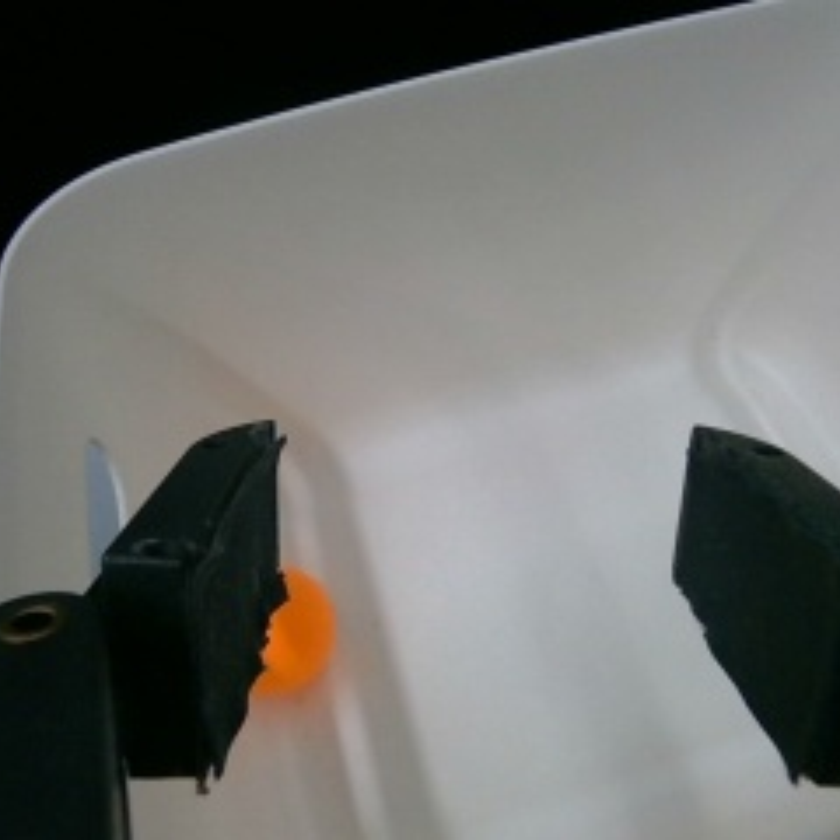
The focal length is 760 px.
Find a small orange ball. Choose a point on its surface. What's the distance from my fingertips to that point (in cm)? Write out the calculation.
Where the fingertips would meet: at (465, 464), depth ≈ 11.2 cm
Small orange ball: at (299, 631), depth ≈ 25.6 cm
Ahead = object depth − fingertip depth = 25.6 − 11.2 = 14.4 cm
Right of the fingertips ≈ -4.4 cm
Down from the fingertips ≈ 6.5 cm
Straight-line distance = √(ahead² + right² + down²) = √(14.4² + (-4.4)² + 6.5²) = 16.4 cm
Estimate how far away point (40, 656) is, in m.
0.063
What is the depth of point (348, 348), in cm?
26.5
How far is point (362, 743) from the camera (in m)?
0.251
